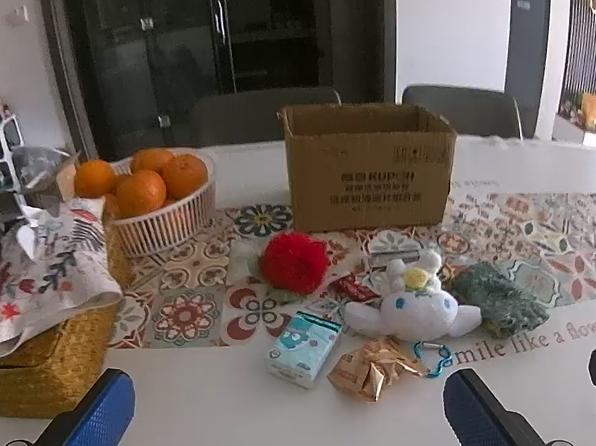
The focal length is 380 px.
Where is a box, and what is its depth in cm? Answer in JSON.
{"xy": [362, 165], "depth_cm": 47.9}
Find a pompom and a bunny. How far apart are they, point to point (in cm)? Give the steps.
Pompom: pixel (294, 261), depth ≈ 42.0 cm
Bunny: pixel (417, 311), depth ≈ 36.0 cm
Gap across the image ≈ 13.2 cm
Depth gap = 42.0 - 36.0 = 6.0 cm
Distance = sqrt(gap across the image^2 + depth gap^2) = sqrt(13.2^2 + 6.0^2) = 14.5 cm
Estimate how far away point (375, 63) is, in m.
1.585
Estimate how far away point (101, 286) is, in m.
0.288
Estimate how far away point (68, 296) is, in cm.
28.6
